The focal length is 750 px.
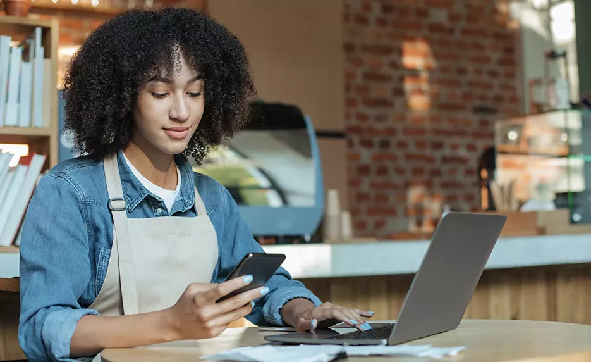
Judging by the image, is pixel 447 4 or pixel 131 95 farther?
pixel 447 4

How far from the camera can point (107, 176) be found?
1.30 metres

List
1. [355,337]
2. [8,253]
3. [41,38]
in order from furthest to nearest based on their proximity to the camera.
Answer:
[41,38] > [8,253] > [355,337]

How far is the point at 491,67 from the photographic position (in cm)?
525

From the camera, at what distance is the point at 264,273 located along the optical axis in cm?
103

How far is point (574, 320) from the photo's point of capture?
2402 millimetres

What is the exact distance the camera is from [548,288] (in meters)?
2.34

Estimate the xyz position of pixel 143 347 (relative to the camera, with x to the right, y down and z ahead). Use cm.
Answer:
(-21, 23, 105)

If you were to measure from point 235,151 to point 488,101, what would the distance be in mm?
2773

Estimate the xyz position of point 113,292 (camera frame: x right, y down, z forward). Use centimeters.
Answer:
(-30, 18, 125)

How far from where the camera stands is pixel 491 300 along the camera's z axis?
222 cm

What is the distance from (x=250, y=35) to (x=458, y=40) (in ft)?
5.21

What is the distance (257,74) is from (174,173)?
3.02 m

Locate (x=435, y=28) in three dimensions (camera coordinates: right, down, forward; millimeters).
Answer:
(947, -1031, 5102)

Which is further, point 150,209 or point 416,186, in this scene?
point 416,186

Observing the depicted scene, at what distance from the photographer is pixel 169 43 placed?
1325mm

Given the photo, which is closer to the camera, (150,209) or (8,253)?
(150,209)

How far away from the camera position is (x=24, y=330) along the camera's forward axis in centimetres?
112

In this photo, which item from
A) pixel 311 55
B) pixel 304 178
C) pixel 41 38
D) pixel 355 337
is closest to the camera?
pixel 355 337

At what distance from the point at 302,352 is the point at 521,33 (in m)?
4.89

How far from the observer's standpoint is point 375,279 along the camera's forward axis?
208cm

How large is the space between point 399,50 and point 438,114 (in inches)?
19.8

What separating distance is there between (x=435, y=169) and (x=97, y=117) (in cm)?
390
